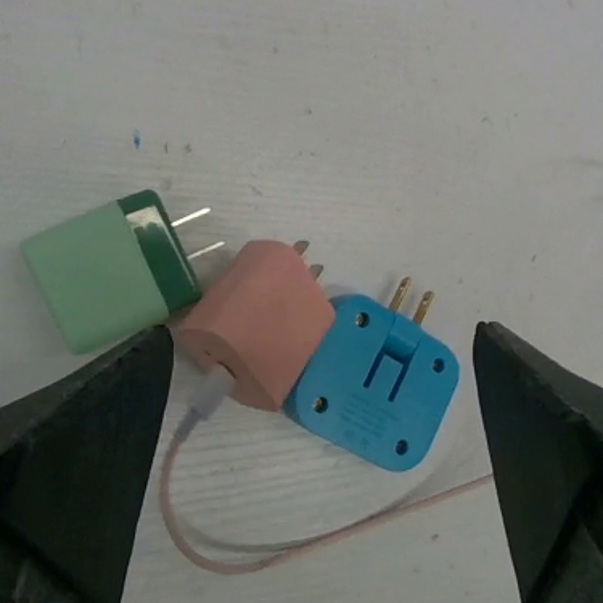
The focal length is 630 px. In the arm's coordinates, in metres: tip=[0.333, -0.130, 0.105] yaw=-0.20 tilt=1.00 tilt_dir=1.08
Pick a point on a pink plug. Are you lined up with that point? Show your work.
Pink plug: pixel (264, 314)
Where the gripper would land if it went straight down: (247, 320)
Offset right in the image ~ 0.007 m
Offset up in the image ~ 0.002 m
Image right, in the arm's axes = (cos(yaw), sin(yaw)) = (cos(-0.20), sin(-0.20)) = (0.980, -0.199)
Image up, in the arm's axes = (-sin(yaw), cos(yaw)) = (0.199, 0.980)
Move = offset right * image right + offset up * image up = 0.007 * (0.980, -0.199) + 0.002 * (0.199, 0.980) = (0.007, 0.001) m
Target = tip + move = (0.333, -0.130) + (0.007, 0.001) = (0.340, -0.129) m
Length of the move = sqrt(0.007**2 + 0.001**2) = 0.007 m
Lined up (within 0.02 m)? 0.007 < 0.02, so yes
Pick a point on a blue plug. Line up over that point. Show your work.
Blue plug: pixel (375, 386)
Where the gripper would land if it went straight down: (247, 320)
Offset right in the image ~ 0.054 m
Offset up in the image ~ -0.027 m
Image right, in the arm's axes = (cos(yaw), sin(yaw)) = (cos(-0.20), sin(-0.20)) = (0.980, -0.199)
Image up, in the arm's axes = (-sin(yaw), cos(yaw)) = (0.199, 0.980)
Move = offset right * image right + offset up * image up = 0.054 * (0.980, -0.199) + (-0.027) * (0.199, 0.980) = (0.048, -0.037) m
Target = tip + move = (0.333, -0.130) + (0.048, -0.037) = (0.381, -0.167) m
Length of the move = sqrt(0.048**2 + (-0.037)**2) = 0.061 m
Lined up before moving (within 0.02 m)? 0.061 >= 0.02, so no
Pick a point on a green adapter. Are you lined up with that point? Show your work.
Green adapter: pixel (111, 269)
Where the gripper would land if it went straight down: (247, 320)
Offset right in the image ~ -0.043 m
Offset up in the image ~ 0.017 m
Image right, in the arm's axes = (cos(yaw), sin(yaw)) = (cos(-0.20), sin(-0.20)) = (0.980, -0.199)
Image up, in the arm's axes = (-sin(yaw), cos(yaw)) = (0.199, 0.980)
Move = offset right * image right + offset up * image up = -0.043 * (0.980, -0.199) + 0.017 * (0.199, 0.980) = (-0.039, 0.025) m
Target = tip + move = (0.333, -0.130) + (-0.039, 0.025) = (0.294, -0.105) m
Length of the move = sqrt((-0.039)**2 + 0.025**2) = 0.046 m
Lined up (within 0.02 m)? 0.046 >= 0.02, so no
